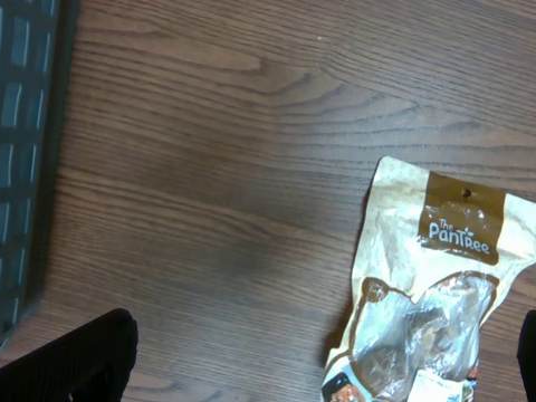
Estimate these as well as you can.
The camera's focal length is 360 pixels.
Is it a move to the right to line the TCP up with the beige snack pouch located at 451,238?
Yep.
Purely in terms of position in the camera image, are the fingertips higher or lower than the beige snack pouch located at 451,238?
Lower.
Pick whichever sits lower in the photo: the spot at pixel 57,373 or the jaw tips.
The spot at pixel 57,373.
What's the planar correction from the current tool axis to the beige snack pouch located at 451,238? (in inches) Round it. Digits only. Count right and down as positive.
4, 3
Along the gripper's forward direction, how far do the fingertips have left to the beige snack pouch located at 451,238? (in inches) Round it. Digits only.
7
